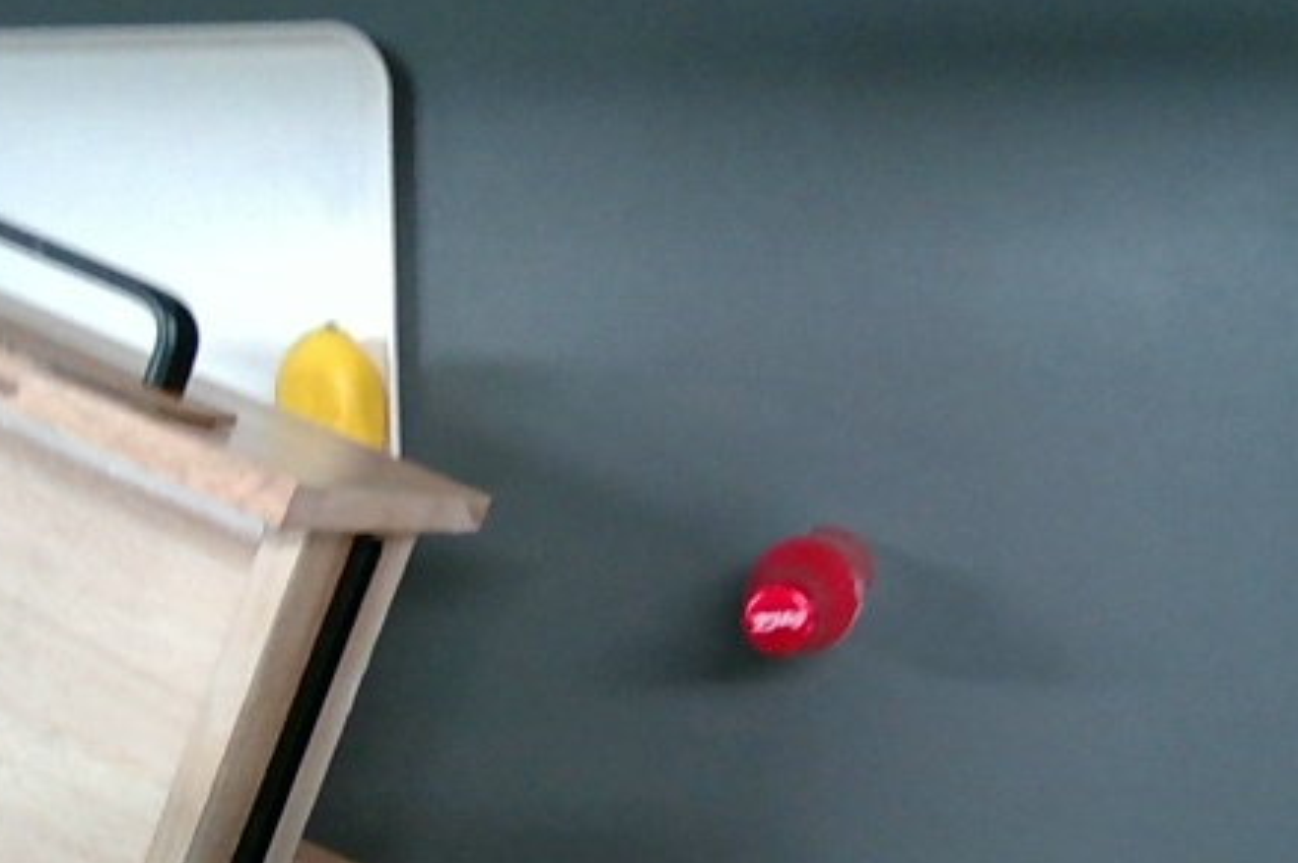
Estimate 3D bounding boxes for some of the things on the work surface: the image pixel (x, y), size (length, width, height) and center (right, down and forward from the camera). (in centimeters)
- red bottle: [808, 592]; [4.6, 3.9, 18.9]; [7.7, 6.8, 51.6] cm

